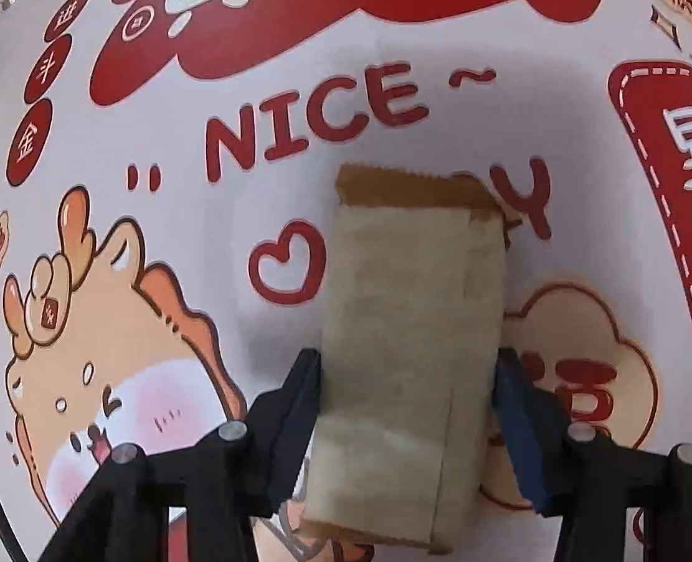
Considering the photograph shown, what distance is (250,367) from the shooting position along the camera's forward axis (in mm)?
132

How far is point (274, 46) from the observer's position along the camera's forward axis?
0.488ft

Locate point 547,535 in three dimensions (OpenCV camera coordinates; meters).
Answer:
(0.072, 0.099, 0.107)

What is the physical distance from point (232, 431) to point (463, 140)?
4.76 inches

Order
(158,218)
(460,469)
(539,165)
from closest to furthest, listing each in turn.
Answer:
(460,469) < (539,165) < (158,218)

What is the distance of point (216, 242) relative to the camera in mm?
140

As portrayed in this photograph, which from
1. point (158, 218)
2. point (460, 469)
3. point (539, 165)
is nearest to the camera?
point (460, 469)

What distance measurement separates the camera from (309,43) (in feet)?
0.48

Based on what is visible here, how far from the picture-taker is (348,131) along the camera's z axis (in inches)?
5.40

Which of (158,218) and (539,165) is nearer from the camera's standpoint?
(539,165)

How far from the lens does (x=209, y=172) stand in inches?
5.69

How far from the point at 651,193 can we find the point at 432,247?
0.10 meters

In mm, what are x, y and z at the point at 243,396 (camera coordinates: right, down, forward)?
(-38, 42, 132)

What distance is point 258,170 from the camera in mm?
141

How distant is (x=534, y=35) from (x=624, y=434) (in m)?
0.17

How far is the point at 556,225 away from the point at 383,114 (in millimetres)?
77

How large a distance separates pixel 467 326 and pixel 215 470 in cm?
7.9

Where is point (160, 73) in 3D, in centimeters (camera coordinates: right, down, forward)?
(-9.9, -10.3, 15.9)

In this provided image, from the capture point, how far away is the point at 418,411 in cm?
10.8

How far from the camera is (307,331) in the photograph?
0.13 m

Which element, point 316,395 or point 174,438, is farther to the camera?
point 174,438

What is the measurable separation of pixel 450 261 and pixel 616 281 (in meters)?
0.07
